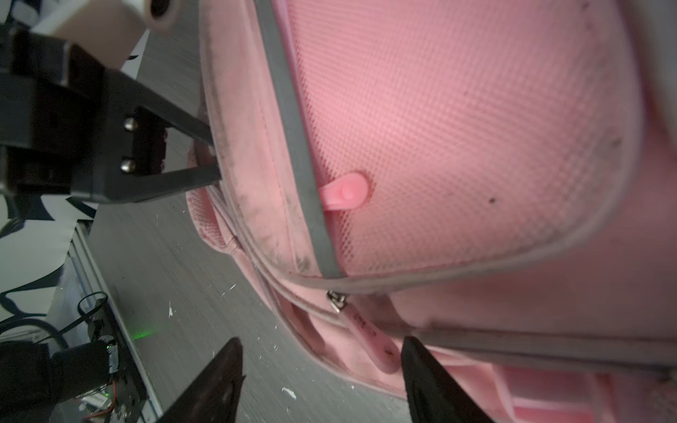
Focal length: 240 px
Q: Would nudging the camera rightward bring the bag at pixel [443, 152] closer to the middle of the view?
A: yes
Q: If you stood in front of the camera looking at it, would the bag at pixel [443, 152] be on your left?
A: yes
